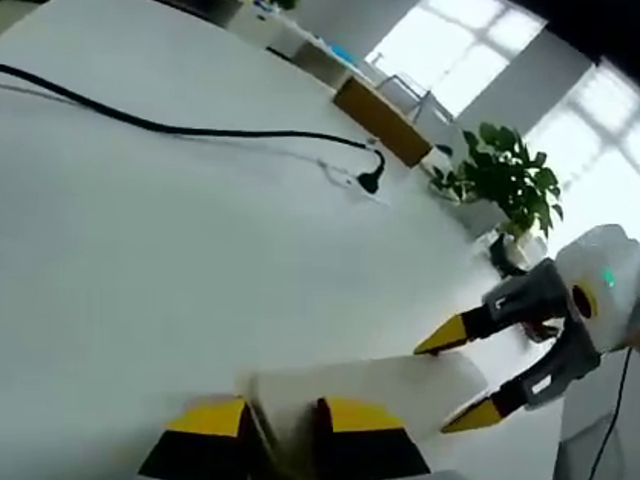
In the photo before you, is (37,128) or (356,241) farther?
(356,241)

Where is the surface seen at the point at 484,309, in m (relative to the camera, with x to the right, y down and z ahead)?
(0.129, 0.052, 0.226)

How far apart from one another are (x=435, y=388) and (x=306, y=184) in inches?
9.88

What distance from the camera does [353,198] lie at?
1.413 feet

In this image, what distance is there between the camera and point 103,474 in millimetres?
81

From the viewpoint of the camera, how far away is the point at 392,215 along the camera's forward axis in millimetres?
495

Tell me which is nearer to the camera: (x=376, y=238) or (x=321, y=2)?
(x=376, y=238)

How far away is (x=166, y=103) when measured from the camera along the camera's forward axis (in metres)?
0.286

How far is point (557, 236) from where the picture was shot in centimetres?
201.7

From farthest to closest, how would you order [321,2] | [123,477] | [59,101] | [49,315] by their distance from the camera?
[321,2] > [59,101] > [49,315] > [123,477]

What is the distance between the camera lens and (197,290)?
0.583 feet

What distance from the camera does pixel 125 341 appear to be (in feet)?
0.422

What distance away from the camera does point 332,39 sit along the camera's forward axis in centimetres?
426.9

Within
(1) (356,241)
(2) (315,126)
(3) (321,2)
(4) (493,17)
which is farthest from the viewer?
(3) (321,2)

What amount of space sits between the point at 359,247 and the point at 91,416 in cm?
29.6

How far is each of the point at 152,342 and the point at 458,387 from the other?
226 millimetres

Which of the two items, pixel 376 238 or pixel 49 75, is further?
pixel 376 238

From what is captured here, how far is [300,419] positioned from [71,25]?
511mm

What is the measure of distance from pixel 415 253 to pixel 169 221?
1.149 feet

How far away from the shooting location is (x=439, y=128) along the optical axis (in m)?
1.516

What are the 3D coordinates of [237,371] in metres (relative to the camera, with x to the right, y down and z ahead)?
(-0.044, 0.071, 0.160)

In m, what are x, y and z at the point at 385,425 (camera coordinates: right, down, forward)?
(0.020, 0.053, 0.081)

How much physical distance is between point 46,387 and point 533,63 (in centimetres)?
350.5
